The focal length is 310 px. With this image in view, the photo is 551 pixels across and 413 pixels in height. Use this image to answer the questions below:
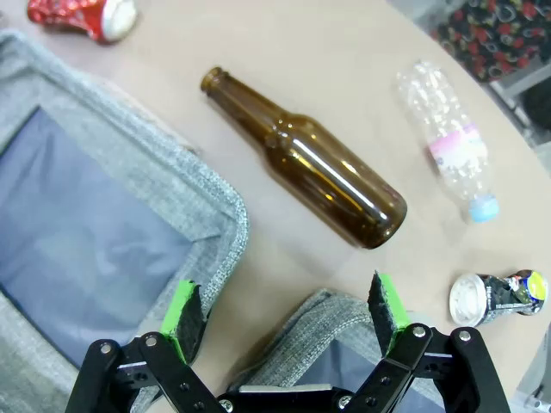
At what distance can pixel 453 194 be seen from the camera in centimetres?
30.0

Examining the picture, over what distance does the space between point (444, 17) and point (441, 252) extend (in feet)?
3.149

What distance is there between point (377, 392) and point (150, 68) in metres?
0.310

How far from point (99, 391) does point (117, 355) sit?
0.017 m

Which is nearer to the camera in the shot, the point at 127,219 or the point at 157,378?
the point at 157,378

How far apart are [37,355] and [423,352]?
11.66 inches

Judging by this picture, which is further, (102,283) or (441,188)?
(441,188)

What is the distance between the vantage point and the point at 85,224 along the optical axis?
0.239 metres

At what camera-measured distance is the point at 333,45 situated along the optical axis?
0.297 metres

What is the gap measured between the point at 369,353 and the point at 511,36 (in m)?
0.992

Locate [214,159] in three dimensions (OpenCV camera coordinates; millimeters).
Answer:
(-53, -47, 268)

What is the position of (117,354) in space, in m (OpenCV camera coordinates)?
(-0.051, 0.045, 0.086)

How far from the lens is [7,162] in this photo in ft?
0.743

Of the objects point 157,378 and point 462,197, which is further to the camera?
point 462,197

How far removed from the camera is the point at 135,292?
242mm

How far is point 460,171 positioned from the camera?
25.9cm

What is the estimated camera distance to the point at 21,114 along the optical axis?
0.222 m

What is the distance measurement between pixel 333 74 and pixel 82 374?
0.312m

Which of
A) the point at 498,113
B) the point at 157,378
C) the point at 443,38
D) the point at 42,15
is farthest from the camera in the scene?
the point at 443,38

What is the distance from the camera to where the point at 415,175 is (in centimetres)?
29.5

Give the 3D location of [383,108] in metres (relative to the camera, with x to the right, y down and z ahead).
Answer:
(0.110, -0.107, 0.297)

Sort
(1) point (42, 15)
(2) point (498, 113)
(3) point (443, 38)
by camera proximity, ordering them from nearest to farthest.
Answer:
(1) point (42, 15) → (2) point (498, 113) → (3) point (443, 38)

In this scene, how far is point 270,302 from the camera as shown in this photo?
26.1 cm
